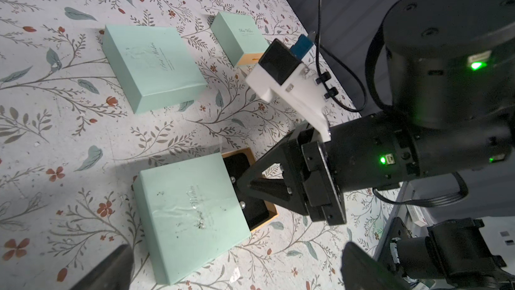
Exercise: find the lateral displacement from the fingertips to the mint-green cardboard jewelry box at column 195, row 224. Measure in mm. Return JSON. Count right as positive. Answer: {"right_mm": -37}
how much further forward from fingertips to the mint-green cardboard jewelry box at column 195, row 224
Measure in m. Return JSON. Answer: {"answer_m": 0.08}
